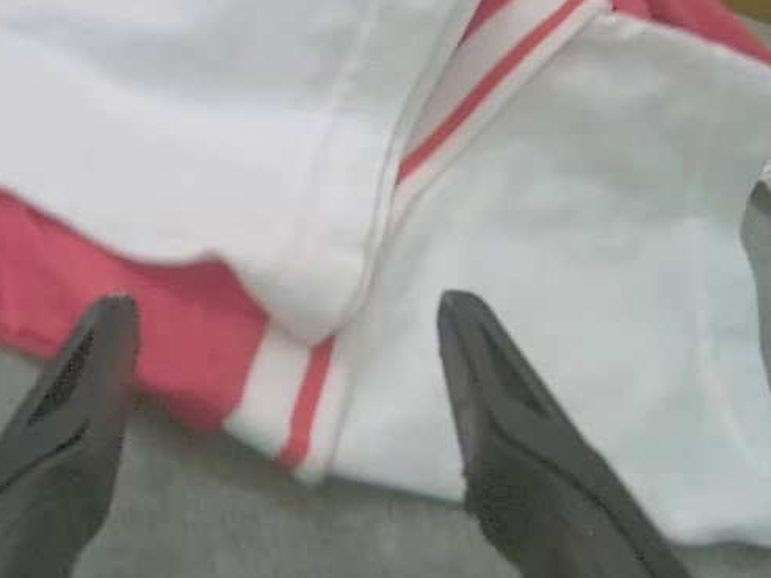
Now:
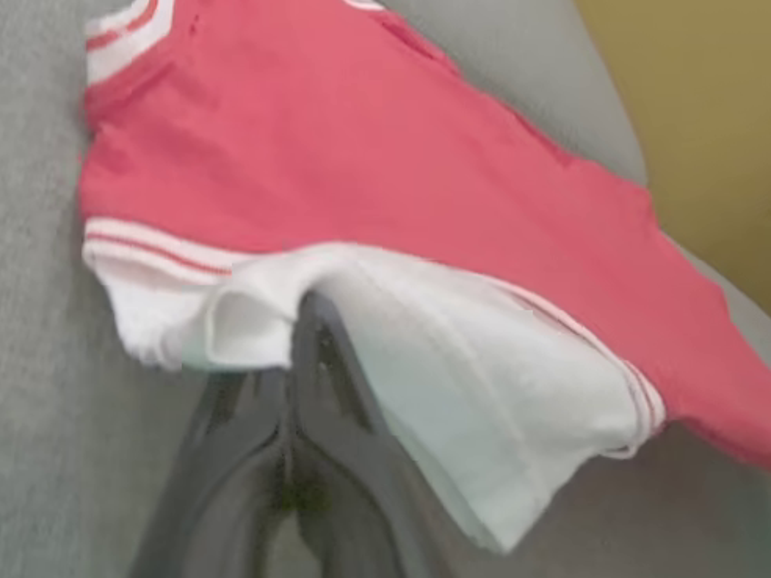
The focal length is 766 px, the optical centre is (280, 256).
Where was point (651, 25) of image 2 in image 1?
out of view
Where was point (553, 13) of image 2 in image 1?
out of view
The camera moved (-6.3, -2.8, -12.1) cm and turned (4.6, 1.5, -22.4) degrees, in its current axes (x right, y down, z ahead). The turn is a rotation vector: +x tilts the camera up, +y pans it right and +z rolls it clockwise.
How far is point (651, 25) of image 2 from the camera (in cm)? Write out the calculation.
Same point in image 1: out of view, so can't triangulate
Depth ≈ 97.5 cm
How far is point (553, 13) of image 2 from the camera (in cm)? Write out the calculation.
Same point in image 1: out of view, so can't triangulate
Depth ≈ 85.7 cm
